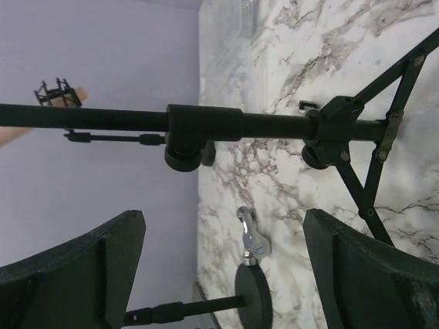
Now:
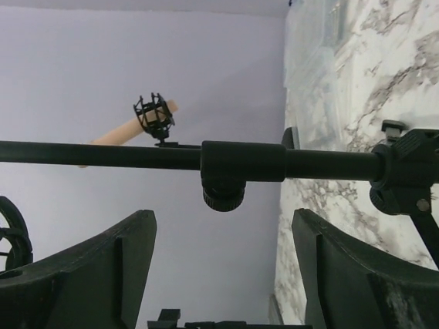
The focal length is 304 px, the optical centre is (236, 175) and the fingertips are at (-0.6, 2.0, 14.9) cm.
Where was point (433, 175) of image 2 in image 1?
[350, 132]
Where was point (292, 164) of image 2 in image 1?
[247, 126]
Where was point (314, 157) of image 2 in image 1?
[263, 120]
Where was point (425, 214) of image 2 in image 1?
[346, 163]
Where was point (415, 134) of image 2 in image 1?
[338, 100]
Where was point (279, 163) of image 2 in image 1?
[237, 125]
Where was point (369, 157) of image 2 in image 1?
[304, 120]
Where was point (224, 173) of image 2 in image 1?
[191, 133]
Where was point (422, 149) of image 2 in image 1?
[343, 111]
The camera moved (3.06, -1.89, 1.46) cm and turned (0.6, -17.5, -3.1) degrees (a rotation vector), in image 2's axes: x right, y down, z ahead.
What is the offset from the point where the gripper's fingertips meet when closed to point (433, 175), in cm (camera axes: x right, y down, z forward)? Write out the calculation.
In image 1: (350, 132)
Lens distortion: small
Without the rotation = (350, 132) rotated by (-0.6, 17.5, 3.1) degrees = (476, 138)
Disparity in x = 476 - 433 = 43 px
Pixels from centre = 476 - 236 = 240 px
Depth = (focal length * move right - pixels from centre * move ahead) / disparity = (304 * 3.06 - 240 * 1.46) / 43 = (930.24 - 350.4) / 43 = 579.84 / 43 = 13.5 cm
Right of the camera = (x - centre x) * depth / focal length = (433 - 236) * 13.5 / 304 = 8.7 cm
Down from the camera = (y - centre y) * depth / focal length = (175 - 175) * 13.5 / 304 = 0.0 cm
From the fingertips = (right, down, depth) - fingertips = (8.7, 0.0, 13.5) - (-0.6, 2.0, 14.9) = (9.3, -2.0, -1.4) cm
If I closed now, would that point be between the fingertips? no
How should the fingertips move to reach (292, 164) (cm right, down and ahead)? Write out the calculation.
In image 1: (247, 126)
Lens distortion: small
Without the rotation = (247, 126) rotated by (-0.6, 17.5, 3.1) degrees = (347, 130)
Disparity in x = 347 - 292 = 55 px
Pixels from centre = 347 - 236 = 111 px
Depth = (focal length * move right - pixels from centre * move ahead) / disparity = (304 * 3.06 - 111 * 1.46) / 55 = (930.24 - 162.06) / 55 = 768.18 / 55 = 14.0 cm
Right of the camera = (x - centre x) * depth / focal length = (292 - 236) * 14.0 / 304 = 2.6 cm
Down from the camera = (y - centre y) * depth / focal length = (164 - 175) * 14.0 / 304 = -0.5 cm
From the fingertips = (right, down, depth) - fingertips = (2.6, -0.5, 14.0) - (-0.6, 2.0, 14.9) = (3.2, -2.5, -0.9) cm
If I closed now, would that point be between the fingertips? no
